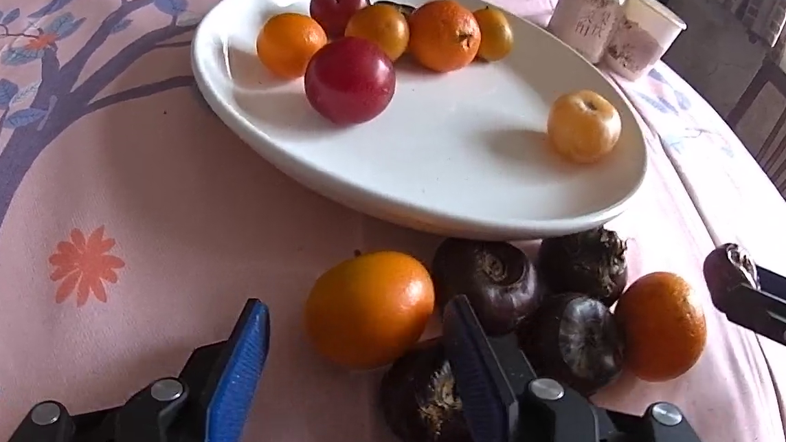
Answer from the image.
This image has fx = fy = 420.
> Suppose the small orange fruit @ x=369, y=306 stays put and the dark chestnut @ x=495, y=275 is blown toward it. Would the dark chestnut drift to the right in the photo?
no
> From the camera's view, which side of the small orange fruit @ x=369, y=306 should you push, right or left, to slide it away from the dark chestnut?
right
